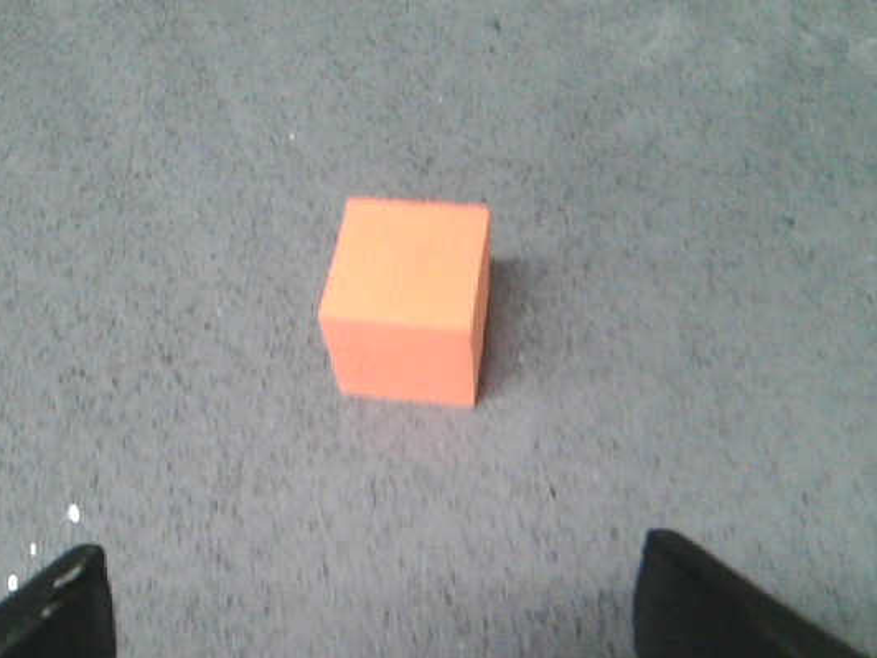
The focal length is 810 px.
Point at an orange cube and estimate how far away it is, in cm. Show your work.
Position in the image: (406, 289)
Opposite edges: (394, 398), (414, 201)
Size in the image = √((414 - 394)² + (398 - 201)²) = 198 px
True size ≈ 8.3 cm
Depth = focal length × true size / size in the image = 810 × 8.3 / 198 = 34.0 cm
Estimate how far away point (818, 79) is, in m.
0.421
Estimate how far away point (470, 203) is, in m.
0.408
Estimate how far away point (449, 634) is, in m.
0.304
